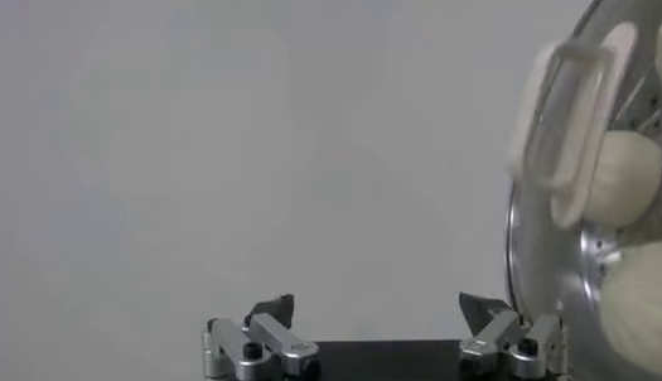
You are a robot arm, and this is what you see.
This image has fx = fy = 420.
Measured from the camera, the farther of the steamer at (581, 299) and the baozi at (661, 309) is the steamer.
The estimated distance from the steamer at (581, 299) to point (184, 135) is 54.2cm.
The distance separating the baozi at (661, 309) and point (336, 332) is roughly 48.5cm.
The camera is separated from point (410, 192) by 60.8cm.
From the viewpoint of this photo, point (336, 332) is 64.2cm away.
